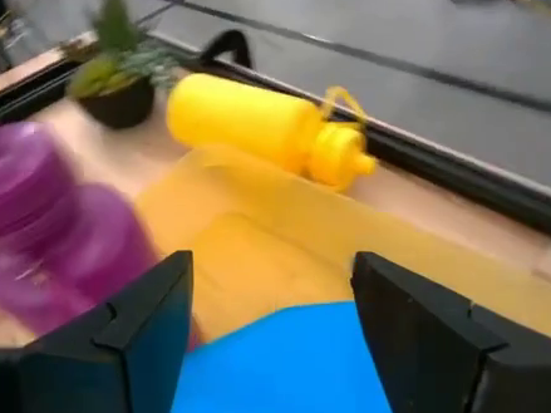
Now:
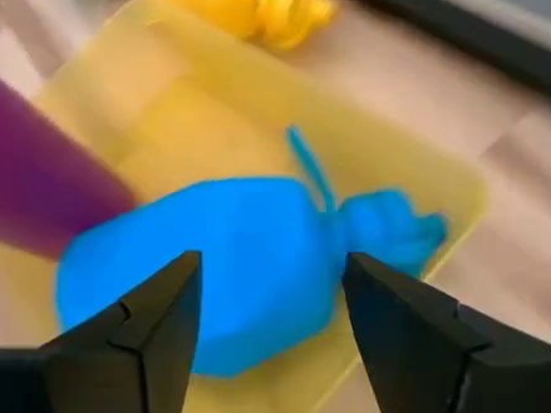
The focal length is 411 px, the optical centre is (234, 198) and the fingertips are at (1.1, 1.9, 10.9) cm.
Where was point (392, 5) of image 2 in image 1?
[414, 166]
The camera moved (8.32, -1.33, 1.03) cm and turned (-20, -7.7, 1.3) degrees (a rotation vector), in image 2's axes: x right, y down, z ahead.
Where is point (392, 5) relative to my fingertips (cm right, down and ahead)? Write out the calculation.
Match in image 1: (414, 166)
Lens distortion: small
Corrected for the turn = (414, 166) rotated by (20, 7.7, -1.3) degrees = (505, -4)
Parallax in x = 505 − 392 = 113 px
Pixels from centre = 505 − 234 = 271 px
Depth = (focal length × move right − pixels from centre × move ahead) / parallax = (411 × 8.32 − 271 × 1.03) / 113 = (3419.52 − 279.13) / 113 = 3140.39 / 113 = 27.8 cm
Right of the camera ≈ 10.8 cm
Down from the camera ≈ -13.2 cm
Offset = (right, down, depth) − fingertips = (10.8, -13.2, 27.8) − (1.1, 1.9, 10.9) = (9.7, -15.1, 16.9) cm
Between the fingers? no
